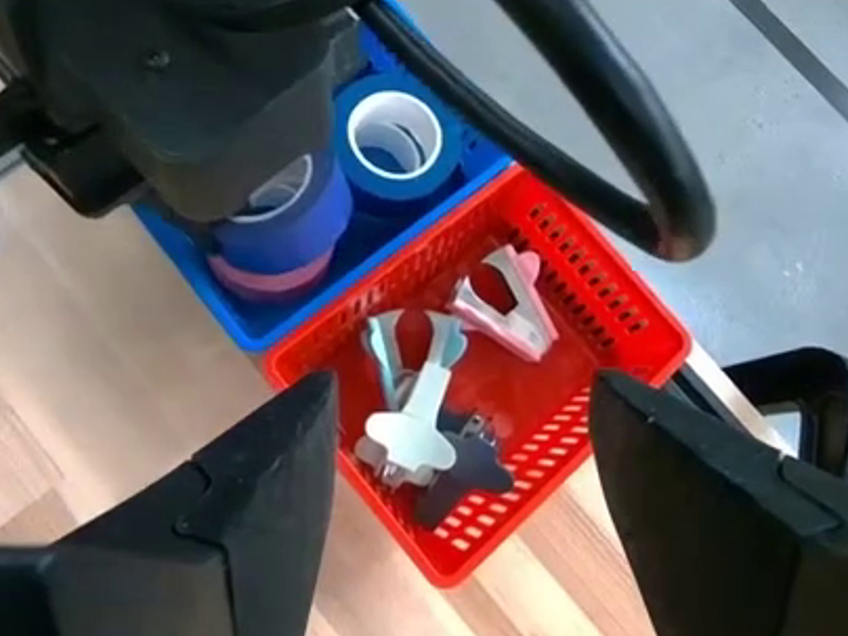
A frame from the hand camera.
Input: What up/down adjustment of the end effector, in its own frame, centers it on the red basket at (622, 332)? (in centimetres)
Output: Down by 7.8 cm
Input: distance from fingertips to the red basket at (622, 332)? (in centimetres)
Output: Roughly 22.8 cm
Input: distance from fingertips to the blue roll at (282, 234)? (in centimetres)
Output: Roughly 16.2 cm
